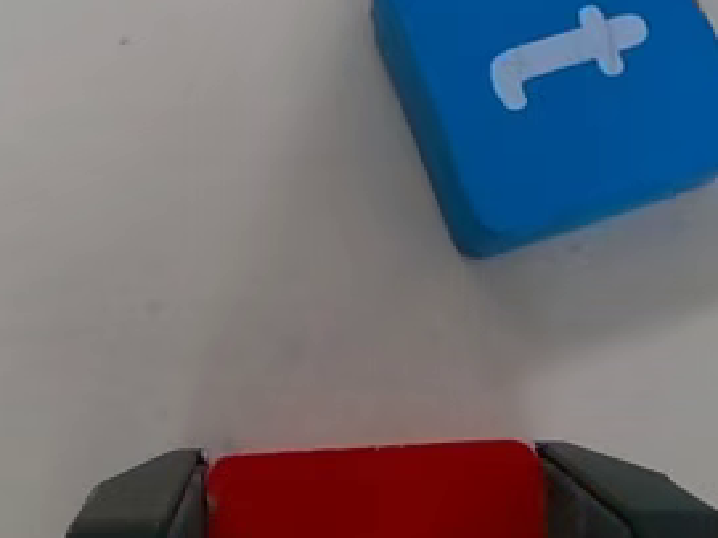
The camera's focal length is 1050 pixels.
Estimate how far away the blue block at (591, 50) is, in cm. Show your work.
Actual size ≈ 3.1 cm
Endpoints: (408, 121), (699, 9)
Apparent size = √((699 - 408)² + (121 - 9)²) = 312 px
Depth = focal length · actual size / apparent size = 1050 · 3.1 / 312 = 10.4 cm
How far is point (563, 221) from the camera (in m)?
0.104
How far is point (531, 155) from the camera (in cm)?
10.2
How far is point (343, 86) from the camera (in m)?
0.115
